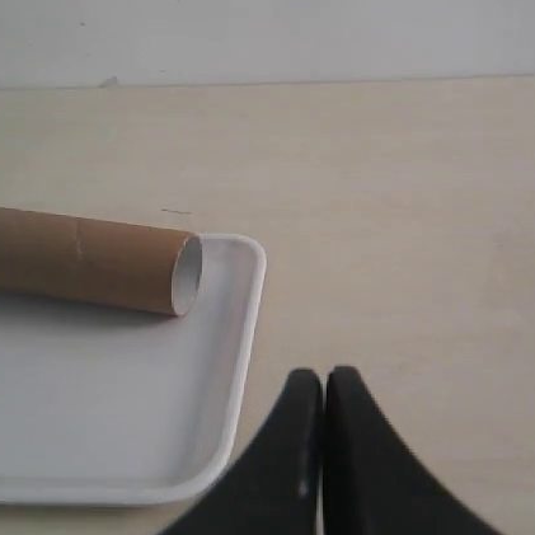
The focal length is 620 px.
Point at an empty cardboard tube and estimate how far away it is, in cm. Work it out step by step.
Location: (52, 254)
Endpoints: (54, 298), (65, 216)
Apparent size = √((65 - 54)² + (298 - 216)²) = 83 px
Physical size ≈ 4.9 cm
Distance = focal length · physical size / apparent size = 620 · 4.9 / 83 = 36.6 cm
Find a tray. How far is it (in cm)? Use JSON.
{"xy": [90, 412], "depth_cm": 32.2}
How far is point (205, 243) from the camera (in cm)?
43.1
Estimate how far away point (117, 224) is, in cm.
37.1
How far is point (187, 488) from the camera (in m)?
0.28
